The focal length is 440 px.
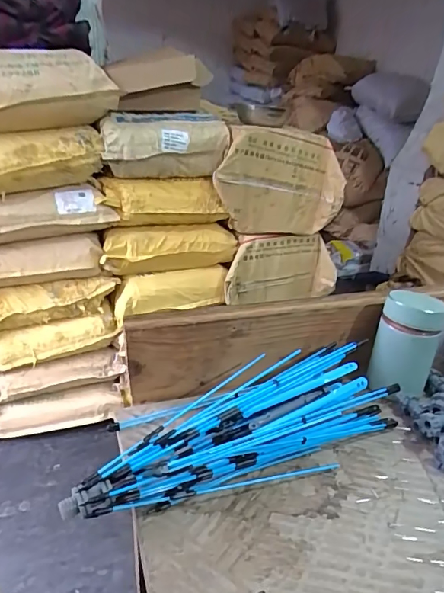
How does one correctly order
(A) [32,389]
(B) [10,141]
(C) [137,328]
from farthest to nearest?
(A) [32,389], (B) [10,141], (C) [137,328]

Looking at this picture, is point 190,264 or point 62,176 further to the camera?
point 190,264

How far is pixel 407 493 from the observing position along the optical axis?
37.6 centimetres

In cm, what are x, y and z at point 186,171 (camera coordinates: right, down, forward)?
(-10.5, -37.7, 134.4)

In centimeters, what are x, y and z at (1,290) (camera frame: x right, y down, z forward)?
(-63.8, -1.8, 128.9)

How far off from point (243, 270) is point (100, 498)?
1206 mm

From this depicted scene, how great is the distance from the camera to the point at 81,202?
1.28 meters

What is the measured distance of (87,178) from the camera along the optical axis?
1.25 metres

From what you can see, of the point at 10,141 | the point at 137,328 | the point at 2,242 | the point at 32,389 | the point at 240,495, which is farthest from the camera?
the point at 32,389

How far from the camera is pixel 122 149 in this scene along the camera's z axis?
48.48 inches

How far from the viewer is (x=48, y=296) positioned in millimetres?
1327

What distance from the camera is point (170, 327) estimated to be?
435mm

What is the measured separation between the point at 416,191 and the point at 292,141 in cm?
104.5

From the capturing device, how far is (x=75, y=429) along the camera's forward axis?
144.0 cm

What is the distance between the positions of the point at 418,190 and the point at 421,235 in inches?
8.49

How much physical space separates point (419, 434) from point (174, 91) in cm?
115.4

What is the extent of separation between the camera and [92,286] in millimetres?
1352

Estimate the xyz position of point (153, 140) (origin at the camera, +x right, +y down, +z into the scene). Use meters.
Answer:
(-0.192, -0.436, 1.252)

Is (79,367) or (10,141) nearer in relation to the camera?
(10,141)

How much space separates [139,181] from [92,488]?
3.651 feet

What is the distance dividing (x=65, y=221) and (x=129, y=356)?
926 millimetres

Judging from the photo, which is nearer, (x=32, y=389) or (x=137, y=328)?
(x=137, y=328)

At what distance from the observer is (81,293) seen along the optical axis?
1.35 metres
